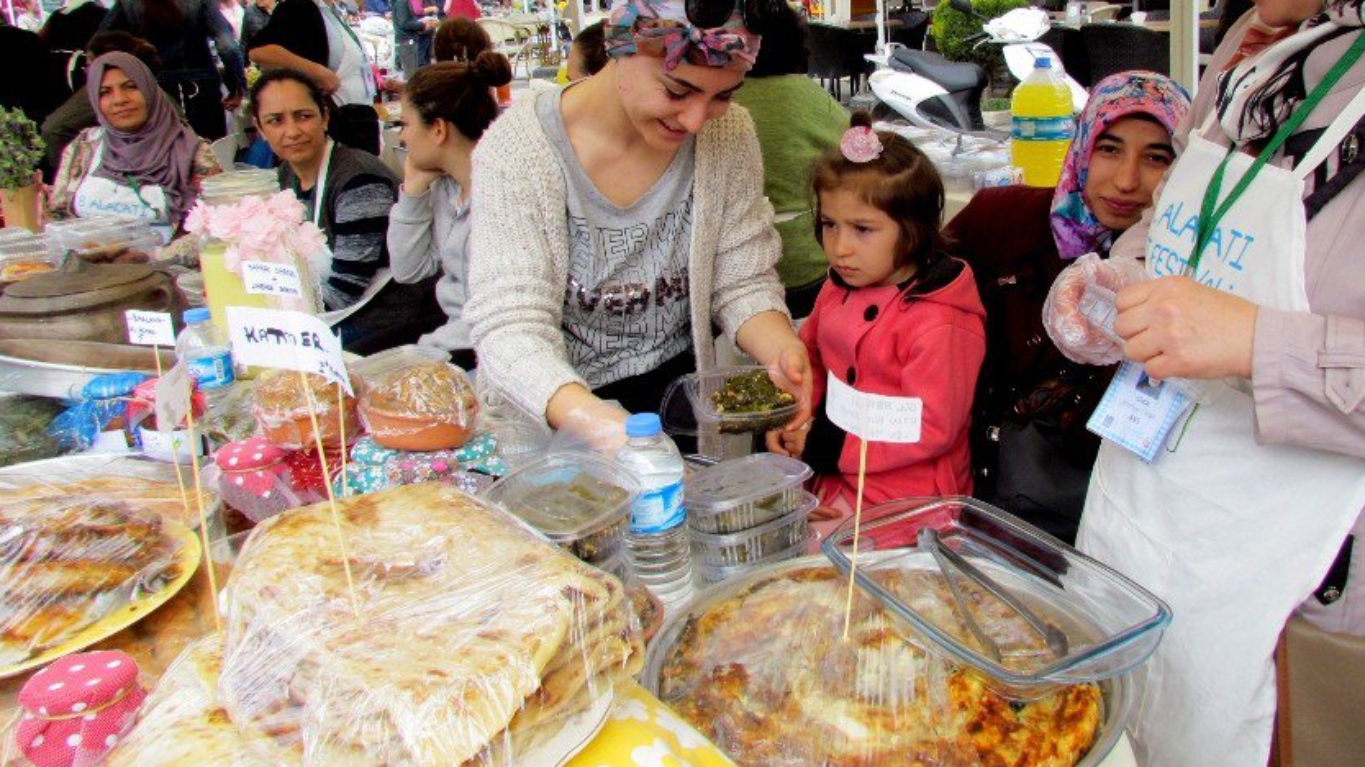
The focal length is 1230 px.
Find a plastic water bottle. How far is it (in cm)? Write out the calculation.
Pixel: (657, 510)
Endpoints: (644, 415), (669, 602)
Apparent size = sqrt((669 - 644)^2 + (602 - 415)^2) = 189 px
Actual size ≈ 19.7 cm
Depth = focal length * actual size / apparent size = 1230 * 19.7 / 189 = 128.2 cm
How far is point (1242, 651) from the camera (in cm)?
124.4
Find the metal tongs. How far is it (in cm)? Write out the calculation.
Pixel: (993, 587)
Endpoints: (915, 536), (1065, 656)
Apparent size = sqrt((1065 - 915)^2 + (656 - 536)^2) = 192 px
Actual size ≈ 19.4 cm
Depth = focal length * actual size / apparent size = 1230 * 19.4 / 192 = 124.3 cm
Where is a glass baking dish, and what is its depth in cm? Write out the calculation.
Pixel: (1013, 579)
Endpoints: (833, 533), (1151, 651)
Apparent size = sqrt((1151 - 833)^2 + (651 - 533)^2) = 339 px
Actual size ≈ 33.4 cm
Depth = focal length * actual size / apparent size = 1230 * 33.4 / 339 = 121.2 cm
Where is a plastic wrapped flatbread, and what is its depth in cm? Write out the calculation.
Pixel: (866, 698)
Endpoints: (666, 643), (1079, 757)
Apparent size = sqrt((1079 - 666)^2 + (757 - 643)^2) = 428 px
Actual size ≈ 37.7 cm
Depth = focal length * actual size / apparent size = 1230 * 37.7 / 428 = 108.3 cm
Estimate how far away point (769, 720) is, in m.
1.08
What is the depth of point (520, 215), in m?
1.63
